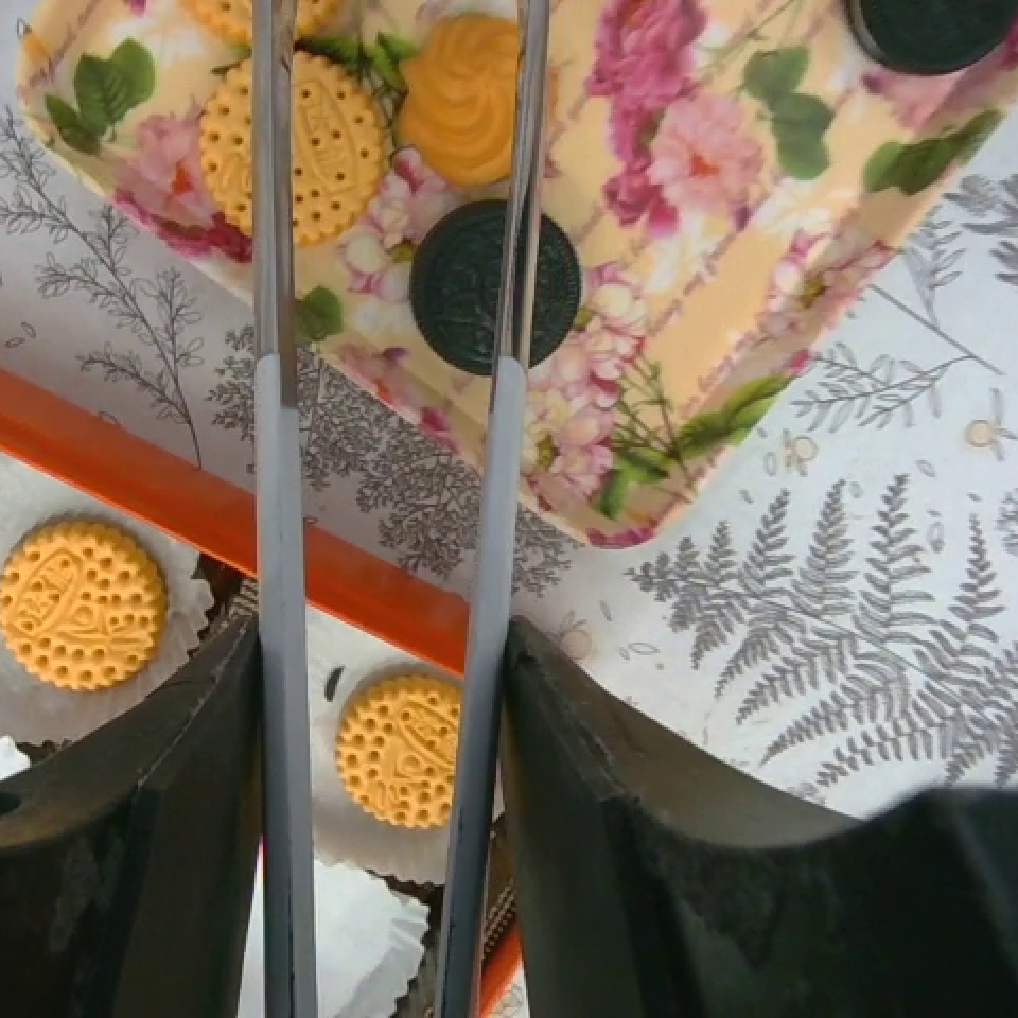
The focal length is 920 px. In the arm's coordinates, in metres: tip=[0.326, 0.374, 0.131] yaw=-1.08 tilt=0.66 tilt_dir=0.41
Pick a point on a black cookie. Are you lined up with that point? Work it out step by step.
Black cookie: at (457, 266)
Spot straight below the gripper: (362, 491)
Error right in the picture ≈ 0.025 m
Error up in the picture ≈ 0.063 m
Picture right, in the arm's axes = (cos(yaw), sin(yaw)) = (cos(-1.08), sin(-1.08)) = (0.471, -0.882)
Picture up, in the arm's axes = (-sin(yaw), cos(yaw)) = (0.882, 0.471)
Move = error right · picture right + error up · picture up = 0.025 · (0.471, -0.882) + 0.063 · (0.882, 0.471) = (0.067, 0.008) m
Target = tip + move = (0.326, 0.374) + (0.067, 0.008) = (0.393, 0.382) m
Distance to move = √(0.067² + 0.008²) = 0.067 m
Lined up (within 0.02 m)? 0.067 ≥ 0.02, so no
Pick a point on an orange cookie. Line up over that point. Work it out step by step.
Orange cookie: at (83, 592)
Spot straight below the gripper: (362, 491)
Error right in the picture ≈ -0.079 m
Error up in the picture ≈ -0.025 m
Picture right, in the arm's axes = (cos(yaw), sin(yaw)) = (cos(-1.08), sin(-1.08)) = (0.471, -0.882)
Picture up, in the arm's axes = (-sin(yaw), cos(yaw)) = (0.882, 0.471)
Move = error right · picture right + error up · picture up = -0.079 · (0.471, -0.882) + (-0.025) · (0.882, 0.471) = (-0.059, 0.058) m
Target = tip + move = (0.326, 0.374) + (-0.059, 0.058) = (0.267, 0.432) m
Distance to move = √((-0.059)² + 0.058²) = 0.083 m
Lined up already (within 0.02 m)? 0.083 ≥ 0.02, so no
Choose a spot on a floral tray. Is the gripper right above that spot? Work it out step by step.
Floral tray: at (751, 158)
Spot straight below the gripper: (362, 491)
Error right in the picture ≈ 0.107 m
Error up in the picture ≈ 0.092 m
Picture right, in the arm's axes = (cos(yaw), sin(yaw)) = (cos(-1.08), sin(-1.08)) = (0.471, -0.882)
Picture up, in the arm's axes = (-sin(yaw), cos(yaw)) = (0.882, 0.471)
Move = error right · picture right + error up · picture up = 0.107 · (0.471, -0.882) + 0.092 · (0.882, 0.471) = (0.132, -0.051) m
Target = tip + move = (0.326, 0.374) + (0.132, -0.051) = (0.458, 0.323) m
Distance to move = √(0.132² + (-0.051)²) = 0.142 m
Lined up (within 0.02 m)? 0.142 ≥ 0.02, so no
